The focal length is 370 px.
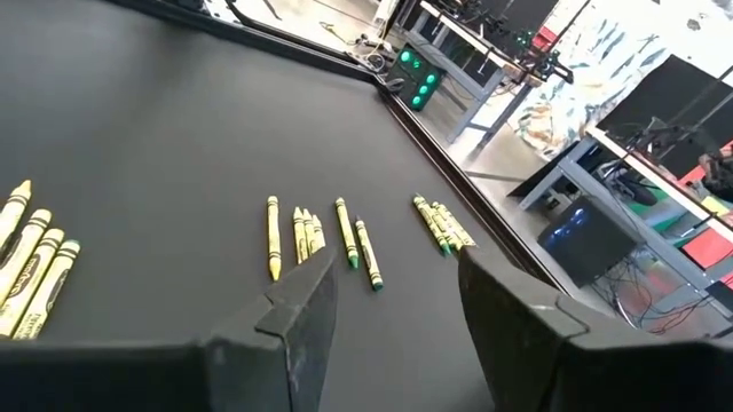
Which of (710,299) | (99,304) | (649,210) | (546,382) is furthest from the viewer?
(649,210)

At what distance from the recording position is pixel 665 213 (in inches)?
109.84

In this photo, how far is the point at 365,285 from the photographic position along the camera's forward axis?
1.085ft

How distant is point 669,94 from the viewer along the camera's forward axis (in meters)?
3.171

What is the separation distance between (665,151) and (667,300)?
44.55 inches

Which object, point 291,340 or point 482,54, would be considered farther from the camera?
point 482,54

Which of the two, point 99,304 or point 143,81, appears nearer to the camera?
point 99,304

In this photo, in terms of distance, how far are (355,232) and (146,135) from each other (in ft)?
0.703

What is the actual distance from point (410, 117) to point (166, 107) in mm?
418

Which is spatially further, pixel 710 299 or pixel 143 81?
pixel 710 299

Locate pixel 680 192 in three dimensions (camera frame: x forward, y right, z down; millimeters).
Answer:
(2427, 2083, -67)

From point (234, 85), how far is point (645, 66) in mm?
4724

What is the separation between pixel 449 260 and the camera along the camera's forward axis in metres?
0.426

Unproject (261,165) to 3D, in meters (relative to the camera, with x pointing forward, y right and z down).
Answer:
(0.385, -0.107, -0.039)

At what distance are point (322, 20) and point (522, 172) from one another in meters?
2.657

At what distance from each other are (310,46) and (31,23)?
42.1 cm

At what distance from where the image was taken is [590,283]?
101.90 inches

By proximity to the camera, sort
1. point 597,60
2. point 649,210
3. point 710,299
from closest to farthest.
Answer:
point 710,299
point 649,210
point 597,60

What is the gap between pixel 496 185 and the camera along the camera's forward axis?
3169 mm

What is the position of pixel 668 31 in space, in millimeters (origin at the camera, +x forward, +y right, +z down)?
(3680, 3029, -1714)

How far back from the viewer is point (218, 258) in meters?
0.276

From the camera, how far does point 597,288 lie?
2.673m

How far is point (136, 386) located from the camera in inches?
1.40
